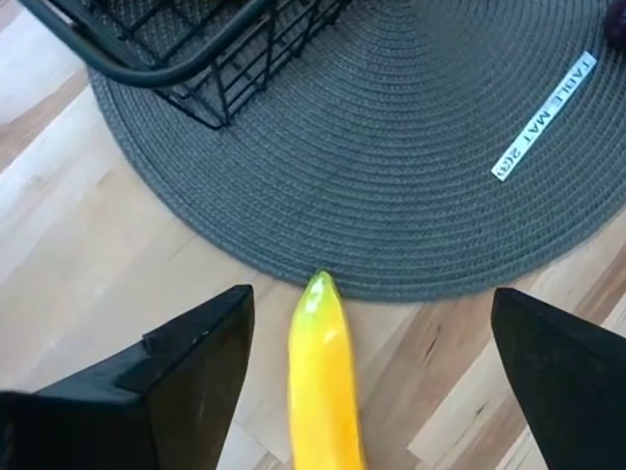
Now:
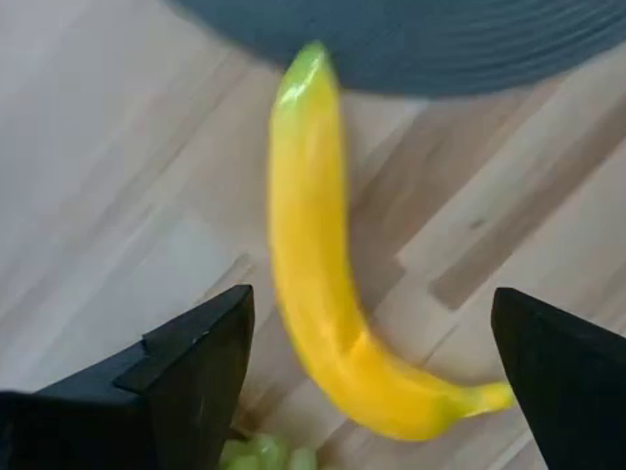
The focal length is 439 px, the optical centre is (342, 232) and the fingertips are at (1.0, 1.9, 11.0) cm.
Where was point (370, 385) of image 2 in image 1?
out of view
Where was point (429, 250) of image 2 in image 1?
[439, 439]
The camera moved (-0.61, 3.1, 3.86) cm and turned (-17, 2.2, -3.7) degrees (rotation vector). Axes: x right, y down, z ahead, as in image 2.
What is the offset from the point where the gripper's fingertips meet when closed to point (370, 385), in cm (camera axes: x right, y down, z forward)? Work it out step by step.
Same point in image 1: out of view, so can't triangulate
Depth ≈ 19.4 cm
Right of the camera = (x − centre x) × depth ÷ focal length = (370 − 342) × 19.4 ÷ 439 = 1.2 cm
Down from the camera = (y − centre y) × depth ÷ focal length = (385 − 232) × 19.4 ÷ 439 = 6.8 cm
From the fingertips = (right, down, depth) − fingertips = (1.2, 6.8, 19.4) − (1.0, 1.9, 11.0) = (0.2, 4.9, 8.4) cm
Would the fingertips close on that exact spot? no
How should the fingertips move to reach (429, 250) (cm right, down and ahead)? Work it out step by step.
Same point in image 1: (439, 439)
Lens distortion: small
Corrected for the turn = (439, 439) rotated by (17, -2.2, 3.7) degrees = (405, 299)
Shift in y = 299 − 250 = 49 px
Pixels from centre = 299 − 232 = 67 px
Depth = (focal length × move down − pixels from centre × move ahead) ÷ shift = (439 × 3.1 − 67 × 3.86) ÷ 49 = (1360.9 − 258.62) ÷ 49 = 1102.28 ÷ 49 = 22.5 cm
Right of the camera = (x − centre x) × depth ÷ focal length = (429 − 342) × 22.5 ÷ 439 = 4.5 cm
Down from the camera = (y − centre y) × depth ÷ focal length = (250 − 232) × 22.5 ÷ 439 = 0.9 cm
From the fingertips = (right, down, depth) − fingertips = (4.5, 0.9, 22.5) − (1.0, 1.9, 11.0) = (3.5, -1.0, 11.5) cm
Would the fingertips close on that exact spot? no
